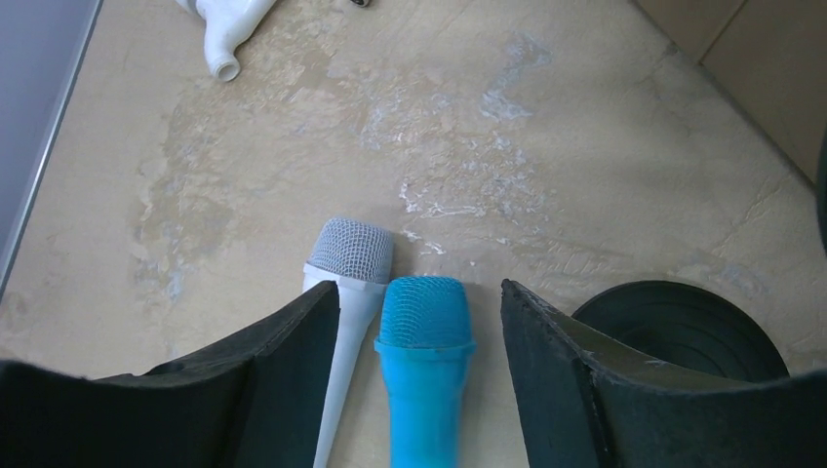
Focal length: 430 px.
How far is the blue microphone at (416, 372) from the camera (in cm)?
21.0
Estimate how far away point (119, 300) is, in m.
0.303
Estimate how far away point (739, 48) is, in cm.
19.4
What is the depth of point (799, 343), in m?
0.205
